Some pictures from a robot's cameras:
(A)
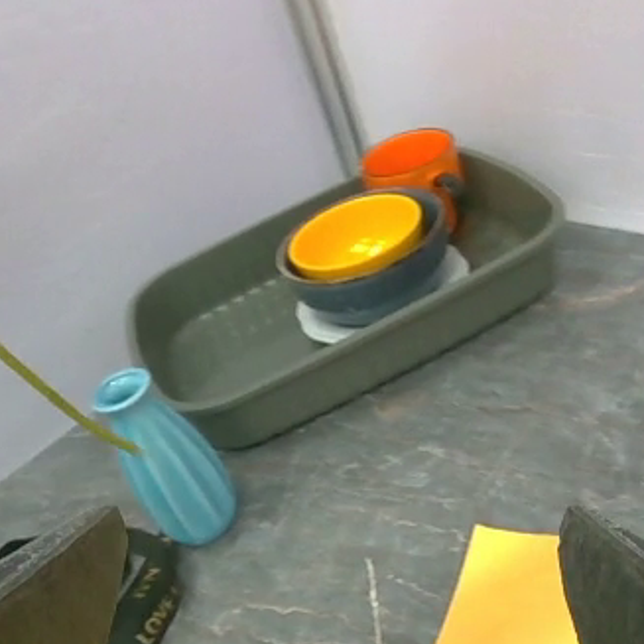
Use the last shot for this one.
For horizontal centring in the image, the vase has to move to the right.
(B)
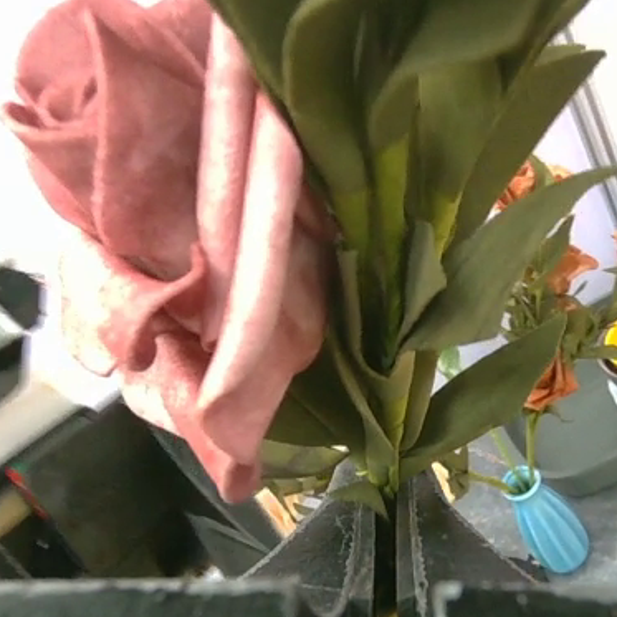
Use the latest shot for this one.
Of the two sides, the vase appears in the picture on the right.
